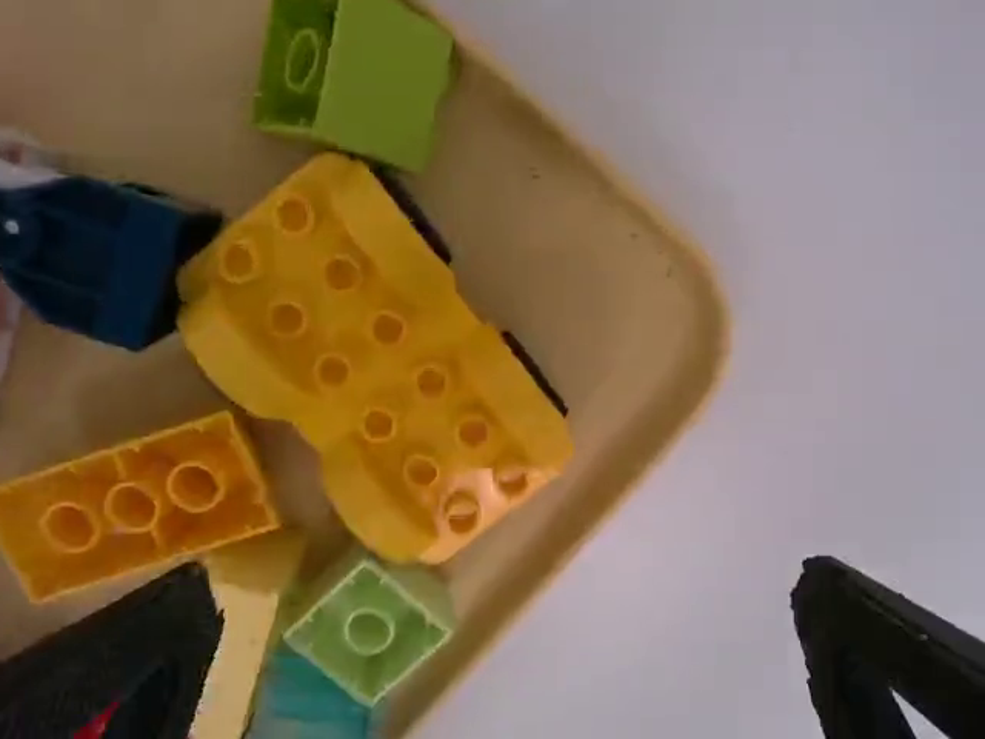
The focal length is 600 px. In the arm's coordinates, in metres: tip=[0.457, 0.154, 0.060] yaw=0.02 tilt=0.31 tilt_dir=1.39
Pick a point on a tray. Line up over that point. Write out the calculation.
Tray: at (705, 300)
Going straight down, the gripper lands at: (493, 478)
Offset right in the picture ≈ 0.060 m
Offset up in the picture ≈ 0.044 m
Picture right, in the arm's axes = (cos(yaw), sin(yaw)) = (cos(0.02), sin(0.02)) = (1.000, 0.020)
Picture up, in the arm's axes = (-sin(yaw), cos(yaw)) = (-0.020, 1.000)
Move = offset right * picture right + offset up * picture up = 0.060 * (1.000, 0.020) + 0.044 * (-0.020, 1.000) = (0.059, 0.045) m
New position = tip + move = (0.457, 0.154) + (0.059, 0.045) = (0.516, 0.199) m
Length of the move = sqrt(0.059^2 + 0.045^2) = 0.074 m
Lined up before moving (within 0.02 m)? 0.074 >= 0.02, so no
